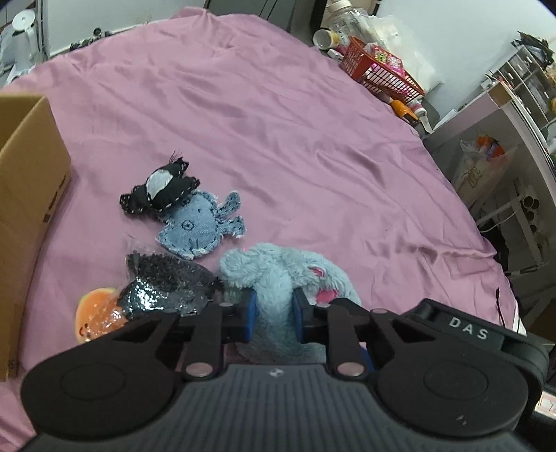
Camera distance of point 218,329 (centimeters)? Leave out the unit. 8.1
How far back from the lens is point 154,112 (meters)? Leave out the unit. 0.236
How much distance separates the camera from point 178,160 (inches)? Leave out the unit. 8.1
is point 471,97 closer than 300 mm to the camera no
